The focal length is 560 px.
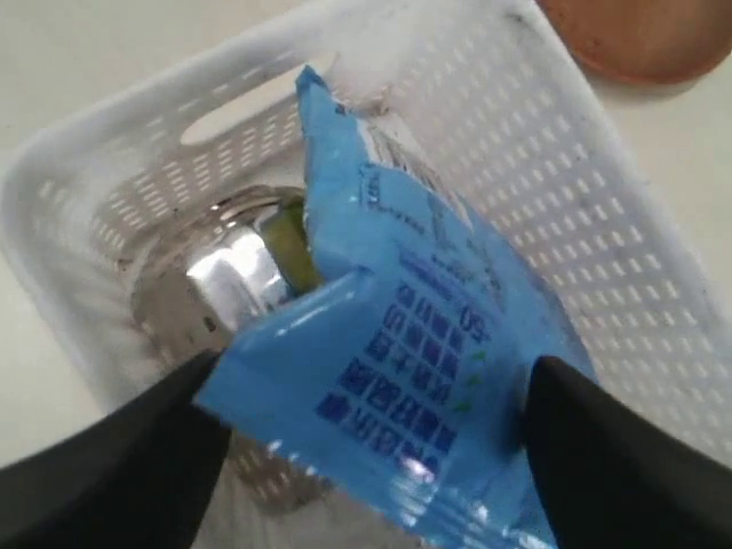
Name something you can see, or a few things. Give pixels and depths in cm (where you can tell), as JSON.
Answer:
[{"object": "blue chip bag", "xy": [400, 342], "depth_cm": 10.4}, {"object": "shiny steel cup", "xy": [217, 281]}]

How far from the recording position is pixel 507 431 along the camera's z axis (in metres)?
0.12

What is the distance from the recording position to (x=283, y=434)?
0.316ft

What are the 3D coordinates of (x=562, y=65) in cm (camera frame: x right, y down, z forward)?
(5.7, -5.4, 16.5)

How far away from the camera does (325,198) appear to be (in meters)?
0.12

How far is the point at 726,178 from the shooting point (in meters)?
0.29

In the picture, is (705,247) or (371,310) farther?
(705,247)

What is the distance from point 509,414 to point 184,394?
0.215 feet

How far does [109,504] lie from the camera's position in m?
0.07

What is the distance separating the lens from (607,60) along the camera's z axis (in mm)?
271

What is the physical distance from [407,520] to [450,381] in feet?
0.09

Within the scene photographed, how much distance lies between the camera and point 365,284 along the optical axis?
0.330 feet

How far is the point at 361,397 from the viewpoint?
0.10 meters

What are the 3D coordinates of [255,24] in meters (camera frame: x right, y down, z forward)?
(-0.044, -0.093, 0.231)

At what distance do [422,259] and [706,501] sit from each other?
61 mm

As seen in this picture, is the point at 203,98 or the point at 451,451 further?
the point at 203,98

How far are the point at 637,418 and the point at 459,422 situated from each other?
0.03m

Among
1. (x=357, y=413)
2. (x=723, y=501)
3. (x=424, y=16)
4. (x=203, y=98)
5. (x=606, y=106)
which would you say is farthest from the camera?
(x=606, y=106)
